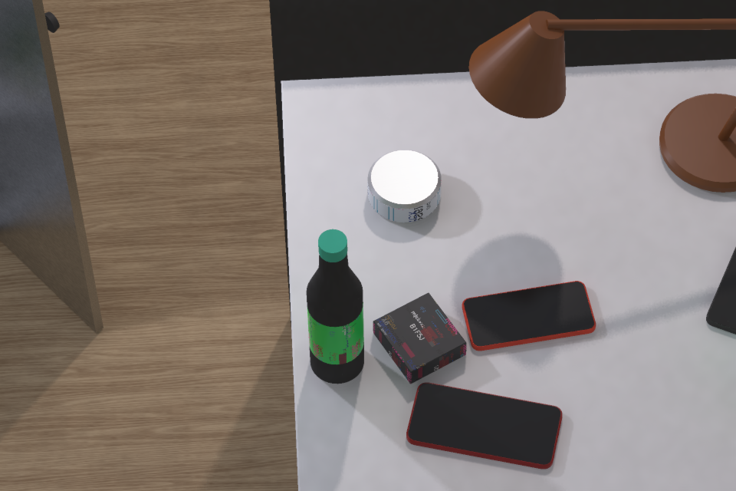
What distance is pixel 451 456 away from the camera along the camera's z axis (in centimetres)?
254.1

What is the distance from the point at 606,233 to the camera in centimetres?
270.6

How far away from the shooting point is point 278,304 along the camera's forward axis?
11.513 feet

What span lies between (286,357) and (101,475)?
0.324 meters

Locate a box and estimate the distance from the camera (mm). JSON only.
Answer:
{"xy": [419, 337], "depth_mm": 2597}

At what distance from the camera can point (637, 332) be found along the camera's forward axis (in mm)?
2629

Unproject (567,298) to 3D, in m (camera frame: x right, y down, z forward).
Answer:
(0.224, 0.059, 2.646)

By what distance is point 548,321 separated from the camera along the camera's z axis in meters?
2.629

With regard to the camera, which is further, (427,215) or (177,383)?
(177,383)

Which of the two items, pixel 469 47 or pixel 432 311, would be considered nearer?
pixel 432 311

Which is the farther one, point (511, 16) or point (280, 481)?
point (280, 481)

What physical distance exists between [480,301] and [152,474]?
0.865m

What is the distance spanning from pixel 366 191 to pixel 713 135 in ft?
1.354

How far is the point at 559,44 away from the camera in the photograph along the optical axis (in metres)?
2.542

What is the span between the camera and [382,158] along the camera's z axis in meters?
2.727

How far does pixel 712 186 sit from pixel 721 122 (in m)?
0.092

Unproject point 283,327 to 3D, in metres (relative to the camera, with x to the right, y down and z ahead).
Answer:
(-0.125, 0.122, 3.486)

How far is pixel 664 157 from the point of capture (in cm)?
275.5

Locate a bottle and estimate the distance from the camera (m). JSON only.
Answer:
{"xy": [335, 313], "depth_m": 2.480}
